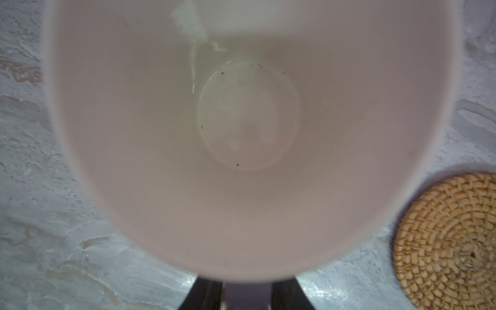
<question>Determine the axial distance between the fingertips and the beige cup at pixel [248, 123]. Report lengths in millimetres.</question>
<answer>Around 54 millimetres</answer>
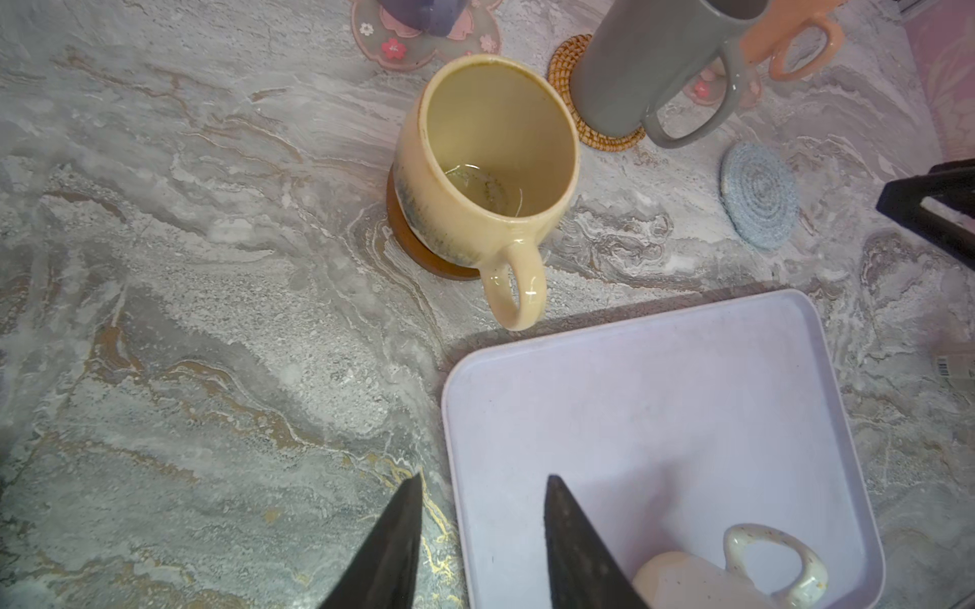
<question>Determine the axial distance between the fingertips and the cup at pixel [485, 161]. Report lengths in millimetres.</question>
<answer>Around 195 millimetres</answer>
